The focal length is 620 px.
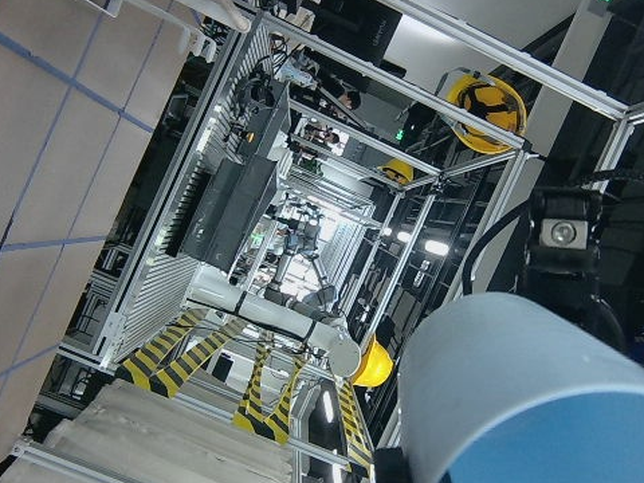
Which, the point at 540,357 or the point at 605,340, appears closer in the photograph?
the point at 540,357

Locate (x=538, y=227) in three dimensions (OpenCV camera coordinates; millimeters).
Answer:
(83, -5, 234)

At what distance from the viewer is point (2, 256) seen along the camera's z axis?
2.870 feet

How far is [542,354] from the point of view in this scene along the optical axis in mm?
142

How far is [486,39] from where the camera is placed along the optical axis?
1371 millimetres

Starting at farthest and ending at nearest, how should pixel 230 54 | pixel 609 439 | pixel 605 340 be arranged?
1. pixel 230 54
2. pixel 605 340
3. pixel 609 439

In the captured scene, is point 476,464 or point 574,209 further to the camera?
point 574,209

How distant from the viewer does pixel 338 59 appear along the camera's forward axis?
191.0 cm

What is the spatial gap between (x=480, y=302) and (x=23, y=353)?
1.120 metres

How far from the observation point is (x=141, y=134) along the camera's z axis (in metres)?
1.246

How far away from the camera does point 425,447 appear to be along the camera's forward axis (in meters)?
0.134

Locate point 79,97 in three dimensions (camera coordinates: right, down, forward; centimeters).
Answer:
(-33.4, -19.9, 89.0)

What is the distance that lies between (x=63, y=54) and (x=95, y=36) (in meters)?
0.080

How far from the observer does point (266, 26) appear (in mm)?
1895

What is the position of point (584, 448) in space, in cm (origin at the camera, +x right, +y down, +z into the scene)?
(7.7, 6.1, 17.7)

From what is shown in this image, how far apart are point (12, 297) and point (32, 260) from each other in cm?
6.2

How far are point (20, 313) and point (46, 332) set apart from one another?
0.588ft

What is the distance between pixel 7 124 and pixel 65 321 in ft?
2.171

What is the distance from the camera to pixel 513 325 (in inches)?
6.52

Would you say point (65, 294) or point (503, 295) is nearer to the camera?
point (503, 295)

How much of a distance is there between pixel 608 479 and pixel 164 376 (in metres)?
2.277

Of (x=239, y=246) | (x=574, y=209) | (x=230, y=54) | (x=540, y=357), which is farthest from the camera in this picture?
(x=239, y=246)

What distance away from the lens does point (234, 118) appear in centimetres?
211.5
